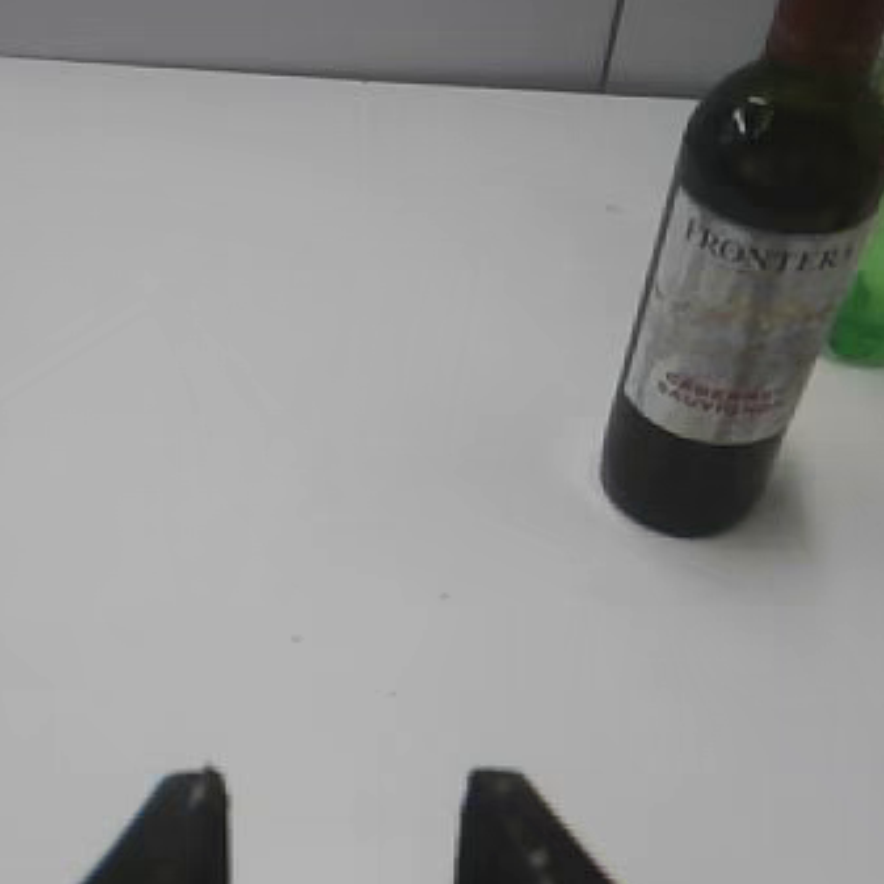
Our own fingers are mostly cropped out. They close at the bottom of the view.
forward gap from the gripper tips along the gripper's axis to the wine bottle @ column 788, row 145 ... 26 centimeters
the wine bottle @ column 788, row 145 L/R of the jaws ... right
